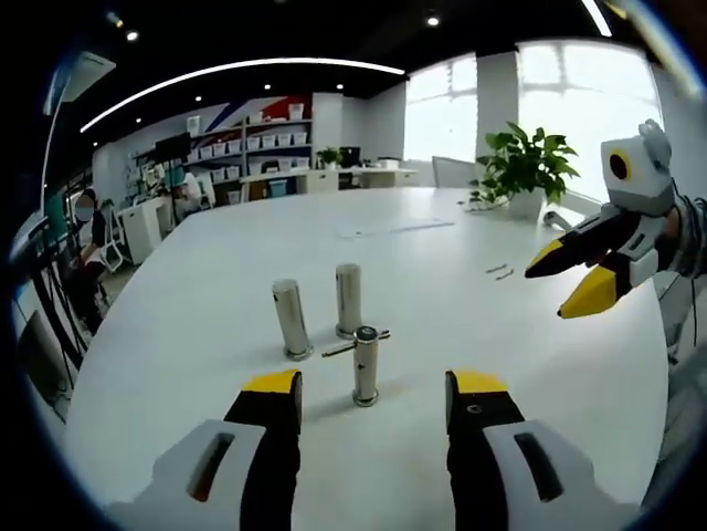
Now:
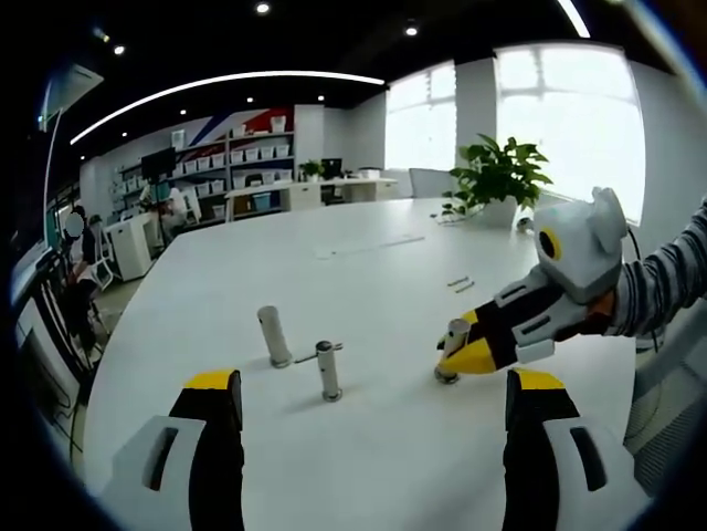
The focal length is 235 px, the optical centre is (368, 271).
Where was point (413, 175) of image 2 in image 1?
[436, 163]
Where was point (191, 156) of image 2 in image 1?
[207, 142]
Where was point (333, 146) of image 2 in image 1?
[351, 135]
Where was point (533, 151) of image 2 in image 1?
[561, 142]
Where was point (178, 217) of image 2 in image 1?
[192, 202]
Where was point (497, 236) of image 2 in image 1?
[525, 227]
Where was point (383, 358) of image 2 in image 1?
[426, 352]
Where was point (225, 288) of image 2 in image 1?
[236, 266]
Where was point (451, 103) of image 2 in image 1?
[472, 96]
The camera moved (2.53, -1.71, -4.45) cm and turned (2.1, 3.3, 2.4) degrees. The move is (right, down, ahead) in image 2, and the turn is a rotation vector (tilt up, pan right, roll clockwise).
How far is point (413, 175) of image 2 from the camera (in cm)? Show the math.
Match in image 1: (436, 163)
Lens distortion: too large to triangulate
Depth ≈ 136.2 cm
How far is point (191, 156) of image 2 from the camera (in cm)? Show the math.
Match in image 1: (207, 142)
Lens distortion: too large to triangulate
Depth ≈ 355.7 cm
